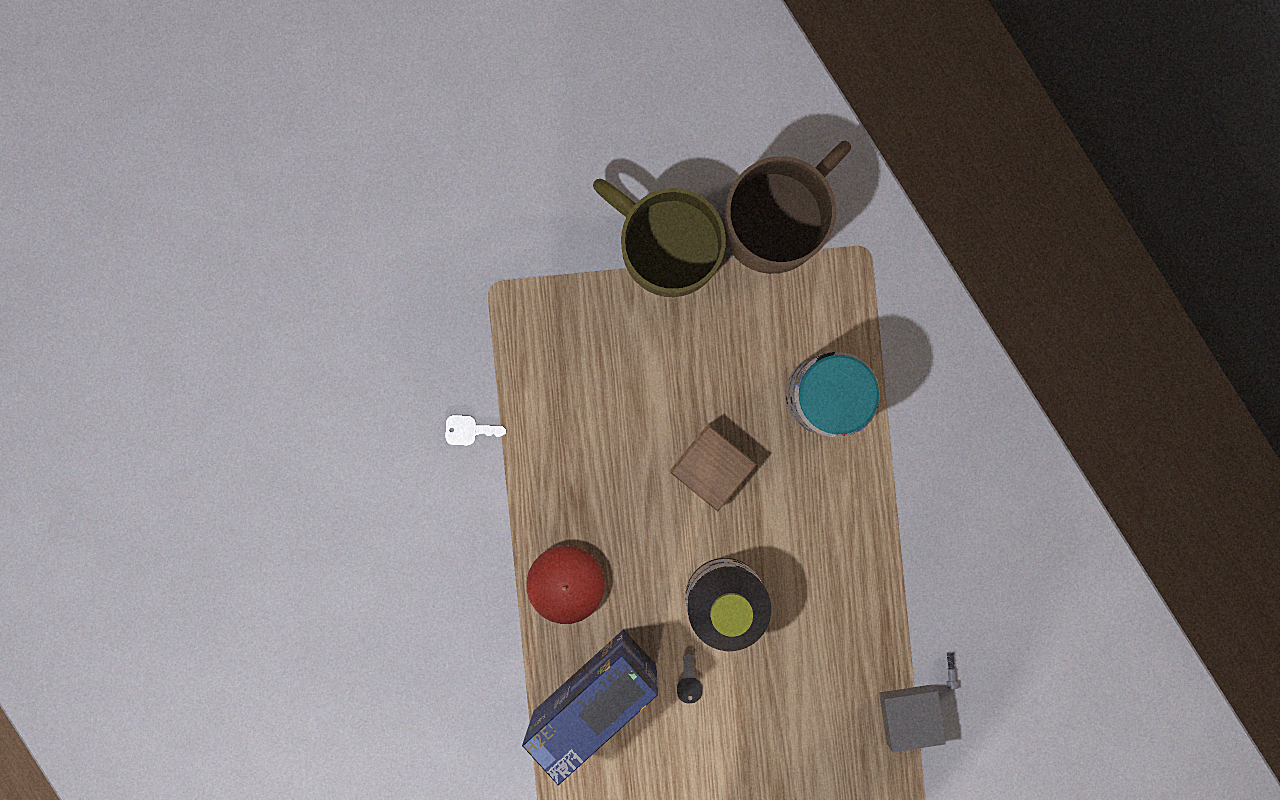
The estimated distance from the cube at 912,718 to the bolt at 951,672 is six centimetres.
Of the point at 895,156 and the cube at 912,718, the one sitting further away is the point at 895,156.
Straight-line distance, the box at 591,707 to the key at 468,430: twenty-eight centimetres.
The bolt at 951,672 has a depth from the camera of one hundred eighty-two centimetres.
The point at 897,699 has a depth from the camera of one hundred seventy-eight centimetres.
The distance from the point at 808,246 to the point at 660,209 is twelve centimetres.
